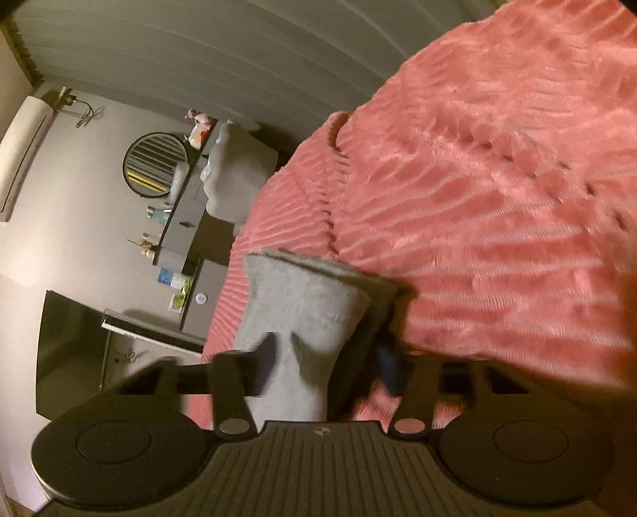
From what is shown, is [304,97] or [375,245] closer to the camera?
[375,245]

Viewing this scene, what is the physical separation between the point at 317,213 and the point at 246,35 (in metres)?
1.044

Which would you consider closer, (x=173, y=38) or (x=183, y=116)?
(x=173, y=38)

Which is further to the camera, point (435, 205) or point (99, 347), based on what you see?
point (99, 347)

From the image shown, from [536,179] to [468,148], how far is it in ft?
0.184

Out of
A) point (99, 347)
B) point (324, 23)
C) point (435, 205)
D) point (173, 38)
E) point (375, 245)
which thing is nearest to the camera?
point (435, 205)

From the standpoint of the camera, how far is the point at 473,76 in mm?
163

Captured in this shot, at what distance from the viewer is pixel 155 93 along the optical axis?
139.1cm

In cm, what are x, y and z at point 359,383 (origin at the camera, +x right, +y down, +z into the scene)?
(2.2, 6.9, 17.3)

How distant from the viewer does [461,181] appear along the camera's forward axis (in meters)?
0.147

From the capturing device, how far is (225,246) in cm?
166.9

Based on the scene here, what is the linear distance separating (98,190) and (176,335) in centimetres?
116.9

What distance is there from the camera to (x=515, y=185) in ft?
0.376

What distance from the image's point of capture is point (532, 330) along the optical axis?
0.095m

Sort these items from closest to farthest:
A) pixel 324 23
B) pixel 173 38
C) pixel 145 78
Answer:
pixel 324 23, pixel 173 38, pixel 145 78

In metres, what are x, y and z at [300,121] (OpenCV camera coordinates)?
(-0.117, -0.775, 1.383)

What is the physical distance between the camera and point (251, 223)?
1.861ft

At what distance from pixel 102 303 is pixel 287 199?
6.329 ft

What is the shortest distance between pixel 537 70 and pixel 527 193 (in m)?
0.096

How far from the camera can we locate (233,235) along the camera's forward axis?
1.678 m

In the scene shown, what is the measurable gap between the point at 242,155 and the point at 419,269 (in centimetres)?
141.3

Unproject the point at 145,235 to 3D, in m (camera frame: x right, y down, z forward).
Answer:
(-1.193, -0.243, 1.725)

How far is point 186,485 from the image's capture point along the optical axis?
0.037m
